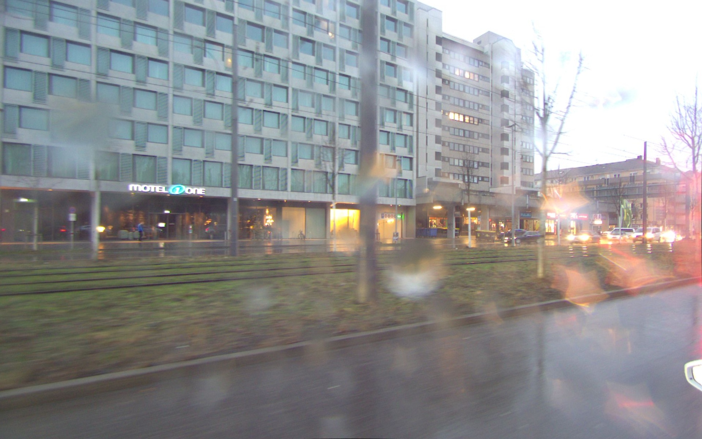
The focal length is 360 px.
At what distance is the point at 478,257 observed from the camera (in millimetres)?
13628

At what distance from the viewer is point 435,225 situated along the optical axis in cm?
5487

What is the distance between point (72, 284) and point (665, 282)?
13539 millimetres

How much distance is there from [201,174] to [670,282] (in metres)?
34.6

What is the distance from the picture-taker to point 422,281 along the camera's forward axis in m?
8.31

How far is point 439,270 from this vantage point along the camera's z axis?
9778 millimetres

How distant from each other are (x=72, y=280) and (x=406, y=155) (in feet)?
142

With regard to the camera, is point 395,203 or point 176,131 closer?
point 176,131

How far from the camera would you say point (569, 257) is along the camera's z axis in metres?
14.0

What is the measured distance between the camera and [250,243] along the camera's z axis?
3113 cm

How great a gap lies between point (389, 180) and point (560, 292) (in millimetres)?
41754

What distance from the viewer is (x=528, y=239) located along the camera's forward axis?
29.1ft

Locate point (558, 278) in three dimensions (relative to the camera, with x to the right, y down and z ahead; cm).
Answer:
(487, 129, 857)

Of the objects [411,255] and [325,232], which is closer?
[411,255]

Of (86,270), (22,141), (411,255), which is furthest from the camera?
(22,141)

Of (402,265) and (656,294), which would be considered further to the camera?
(402,265)

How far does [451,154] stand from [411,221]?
25.1 m

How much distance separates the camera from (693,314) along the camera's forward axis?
8772 millimetres

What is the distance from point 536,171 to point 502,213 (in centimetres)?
4178

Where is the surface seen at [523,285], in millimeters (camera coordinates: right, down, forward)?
(3647, 1301, 7731)

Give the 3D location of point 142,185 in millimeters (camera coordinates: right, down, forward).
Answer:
(-18663, -3119, 31828)

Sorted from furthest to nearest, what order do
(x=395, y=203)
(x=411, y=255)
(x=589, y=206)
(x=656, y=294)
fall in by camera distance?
(x=589, y=206) > (x=395, y=203) > (x=411, y=255) > (x=656, y=294)

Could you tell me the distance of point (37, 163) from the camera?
2829cm
